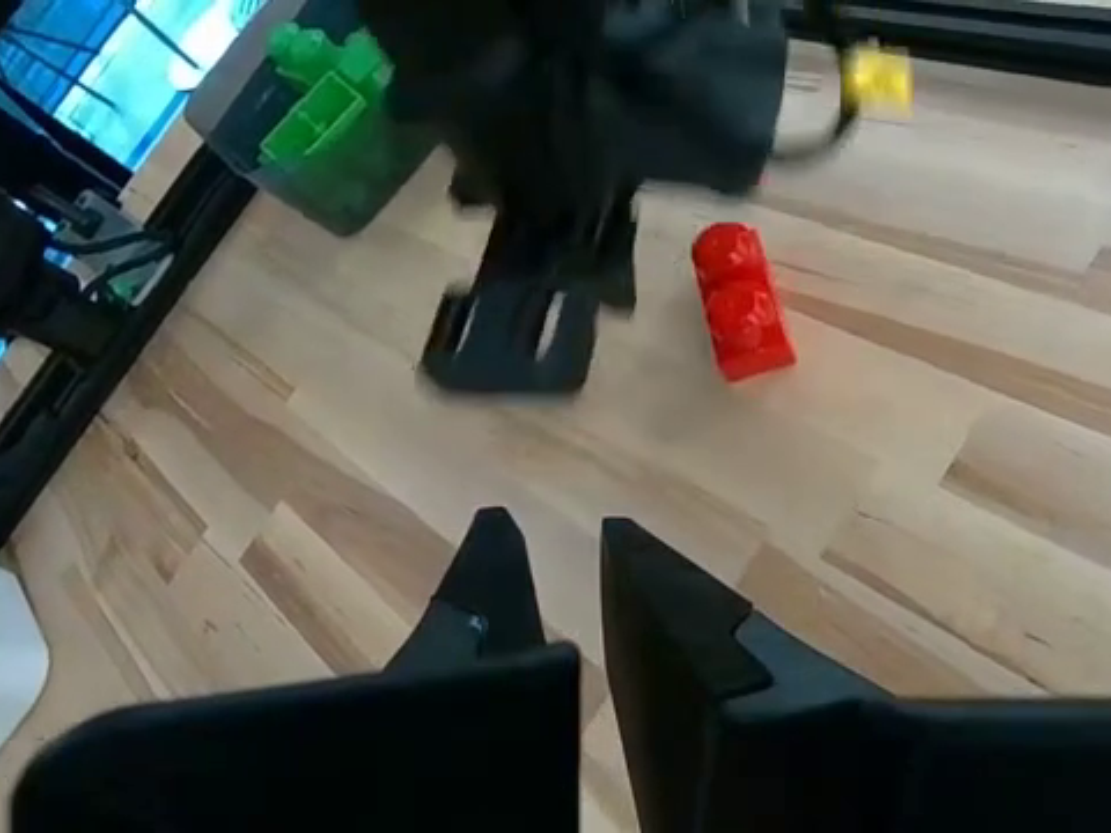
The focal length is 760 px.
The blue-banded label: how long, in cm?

Blue-banded label not visible.

Quick check: the red block wider than 1 cm?

Yep.

